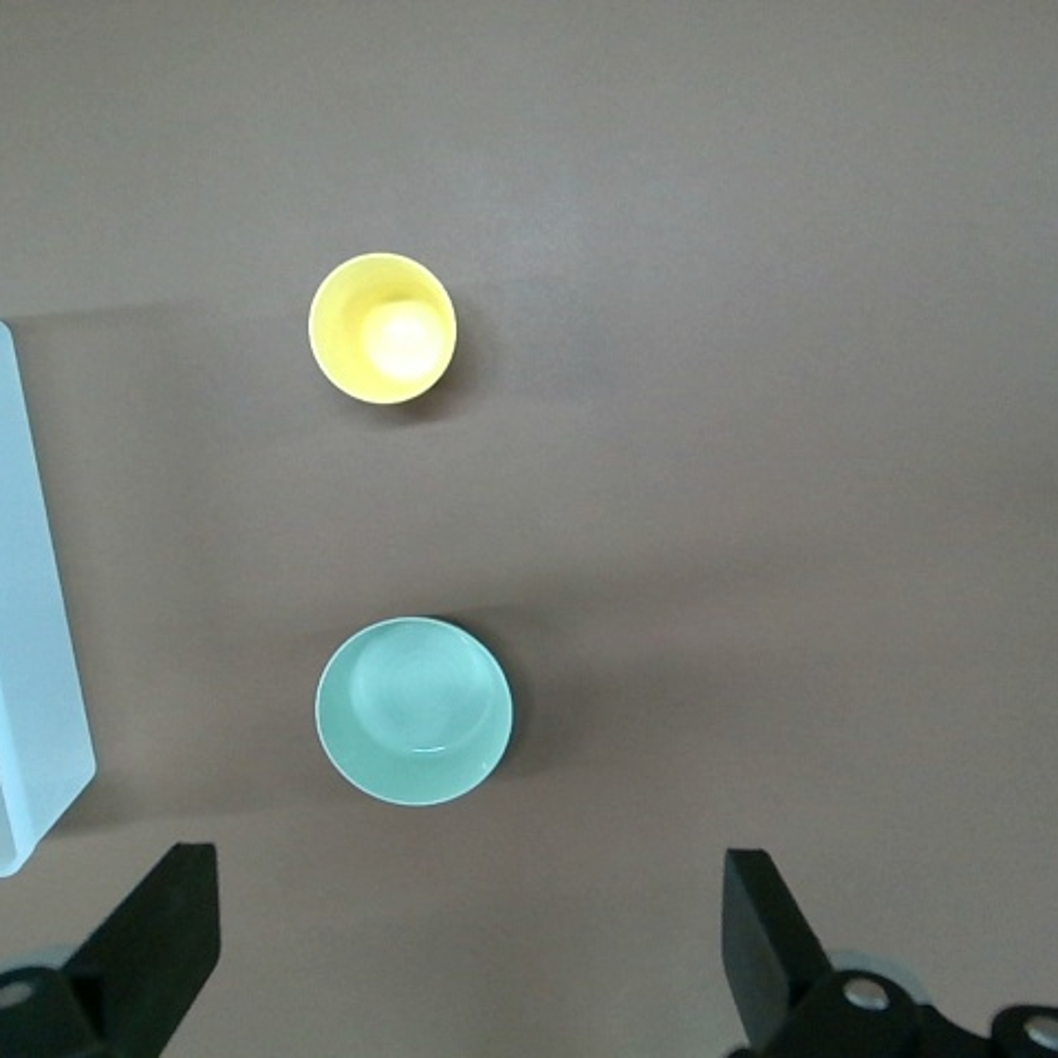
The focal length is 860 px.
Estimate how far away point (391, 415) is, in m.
0.532
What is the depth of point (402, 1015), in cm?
60.0
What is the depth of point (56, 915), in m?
0.585
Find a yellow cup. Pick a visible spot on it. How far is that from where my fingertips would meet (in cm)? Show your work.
Where the fingertips would meet: at (475, 861), depth ≈ 16.4 cm
Yellow cup: at (382, 329), depth ≈ 51.9 cm
Forward = object depth - fingertip depth = 51.9 - 16.4 = 35.5 cm
Right of the fingertips ≈ -7.9 cm
Down from the fingertips ≈ -18.9 cm
Distance = √(forward² + right² + down²) = √(35.5² + (-7.9)² + (-18.9)²) = 41.0 cm
